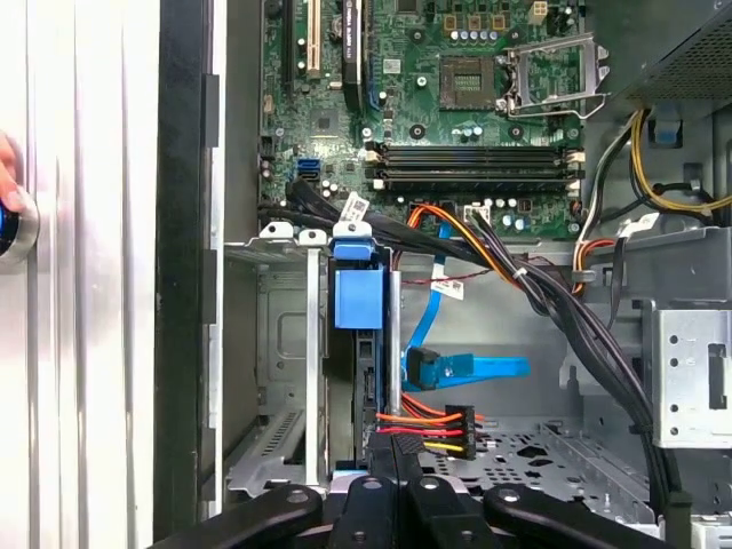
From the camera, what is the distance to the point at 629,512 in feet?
0.734

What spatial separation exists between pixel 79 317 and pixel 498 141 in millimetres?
360

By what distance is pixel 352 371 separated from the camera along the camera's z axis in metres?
0.207

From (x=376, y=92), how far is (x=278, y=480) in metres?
0.276

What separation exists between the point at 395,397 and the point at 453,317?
0.160 metres

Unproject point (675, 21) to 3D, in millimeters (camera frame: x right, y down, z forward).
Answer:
(172, -142, 247)

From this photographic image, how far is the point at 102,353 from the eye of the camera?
1.198 feet

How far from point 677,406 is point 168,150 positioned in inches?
9.61

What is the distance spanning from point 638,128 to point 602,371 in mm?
196

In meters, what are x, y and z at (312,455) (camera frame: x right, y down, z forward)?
(-0.023, 0.080, 0.205)

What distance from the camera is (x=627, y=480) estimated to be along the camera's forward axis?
251mm

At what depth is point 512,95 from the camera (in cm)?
33.9

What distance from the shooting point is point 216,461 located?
0.192 m

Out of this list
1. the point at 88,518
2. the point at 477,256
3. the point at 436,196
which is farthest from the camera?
the point at 88,518

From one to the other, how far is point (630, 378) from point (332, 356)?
0.514ft

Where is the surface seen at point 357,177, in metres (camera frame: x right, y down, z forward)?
(-0.004, -0.077, 0.344)

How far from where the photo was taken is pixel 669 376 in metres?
0.196

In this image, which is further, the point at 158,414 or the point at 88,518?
the point at 88,518

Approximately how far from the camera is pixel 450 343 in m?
0.358

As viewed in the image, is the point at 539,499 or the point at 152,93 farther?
the point at 152,93

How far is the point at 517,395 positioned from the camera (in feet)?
1.166

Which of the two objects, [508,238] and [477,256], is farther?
[508,238]

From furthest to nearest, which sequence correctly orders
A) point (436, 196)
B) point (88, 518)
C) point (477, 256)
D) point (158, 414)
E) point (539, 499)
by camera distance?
point (88, 518) > point (436, 196) > point (477, 256) > point (158, 414) > point (539, 499)
